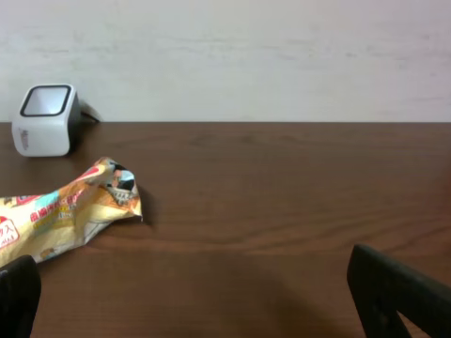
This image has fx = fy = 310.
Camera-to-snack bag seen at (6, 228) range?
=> ~0.254 m
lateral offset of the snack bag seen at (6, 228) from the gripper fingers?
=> left by 0.152 m
